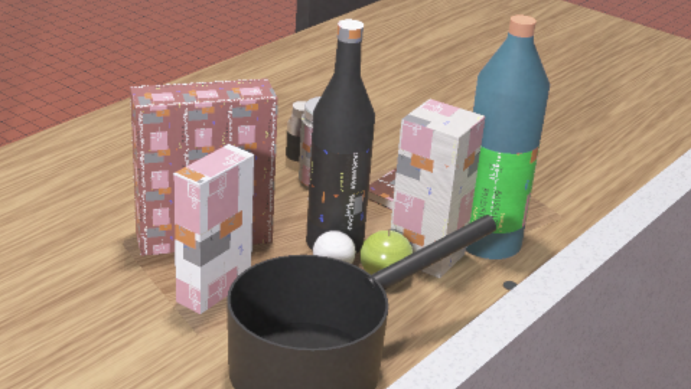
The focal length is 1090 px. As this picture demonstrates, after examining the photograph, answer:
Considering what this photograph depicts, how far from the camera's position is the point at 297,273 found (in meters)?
1.23

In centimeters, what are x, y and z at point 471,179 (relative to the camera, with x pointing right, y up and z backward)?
(15.4, 1.9, -134.3)

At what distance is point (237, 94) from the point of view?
4.283ft

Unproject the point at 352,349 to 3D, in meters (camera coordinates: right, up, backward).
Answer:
(0.007, -0.155, -1.092)

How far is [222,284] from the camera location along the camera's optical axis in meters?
1.28

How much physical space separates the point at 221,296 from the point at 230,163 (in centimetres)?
17.1

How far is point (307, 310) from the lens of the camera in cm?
125.3

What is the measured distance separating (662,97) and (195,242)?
39.28 inches

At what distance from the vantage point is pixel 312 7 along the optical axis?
2.60m

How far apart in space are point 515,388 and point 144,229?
2.993ft

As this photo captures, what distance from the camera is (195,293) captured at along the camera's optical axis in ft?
4.12

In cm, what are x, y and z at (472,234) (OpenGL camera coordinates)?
(14.4, -4.5, -124.3)

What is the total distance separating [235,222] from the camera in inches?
49.70

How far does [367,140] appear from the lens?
1.32 m

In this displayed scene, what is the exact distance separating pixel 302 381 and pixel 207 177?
25.1 cm

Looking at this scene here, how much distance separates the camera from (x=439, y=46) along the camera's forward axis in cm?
201.2
